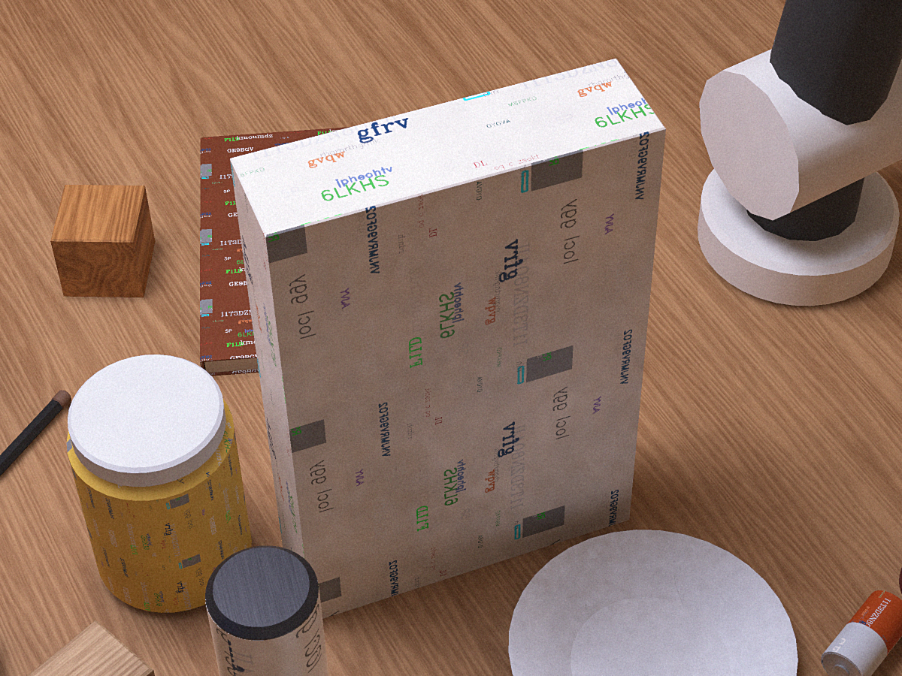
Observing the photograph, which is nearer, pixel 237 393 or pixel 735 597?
pixel 735 597

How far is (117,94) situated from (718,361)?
0.48m

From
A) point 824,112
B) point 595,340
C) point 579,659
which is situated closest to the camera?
point 595,340

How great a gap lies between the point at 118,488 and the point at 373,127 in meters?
0.24

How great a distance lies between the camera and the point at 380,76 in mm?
1324

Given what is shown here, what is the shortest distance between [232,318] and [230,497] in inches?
7.72

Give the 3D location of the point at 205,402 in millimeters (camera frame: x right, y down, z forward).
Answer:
(-126, 33, 953)

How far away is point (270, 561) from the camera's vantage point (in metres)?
0.87

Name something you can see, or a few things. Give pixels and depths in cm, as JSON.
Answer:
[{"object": "jar", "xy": [157, 479], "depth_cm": 93.1}, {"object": "box", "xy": [453, 327], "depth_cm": 88.1}]

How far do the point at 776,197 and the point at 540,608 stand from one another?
293 millimetres

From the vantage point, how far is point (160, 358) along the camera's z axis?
97.4cm

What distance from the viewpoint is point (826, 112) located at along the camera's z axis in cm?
107.3

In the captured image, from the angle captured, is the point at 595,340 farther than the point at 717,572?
No

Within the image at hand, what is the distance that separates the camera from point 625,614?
1006 millimetres

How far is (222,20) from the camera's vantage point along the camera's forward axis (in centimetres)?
137.0

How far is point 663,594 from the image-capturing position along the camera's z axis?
1014 mm

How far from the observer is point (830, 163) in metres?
1.08

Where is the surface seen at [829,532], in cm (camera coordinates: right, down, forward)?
(21.3, 11.0, 104.7)
